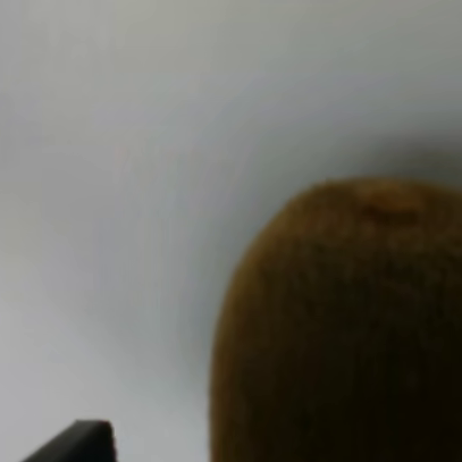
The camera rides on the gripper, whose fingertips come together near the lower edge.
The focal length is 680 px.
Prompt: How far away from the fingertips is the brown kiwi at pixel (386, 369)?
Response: 1.0in.

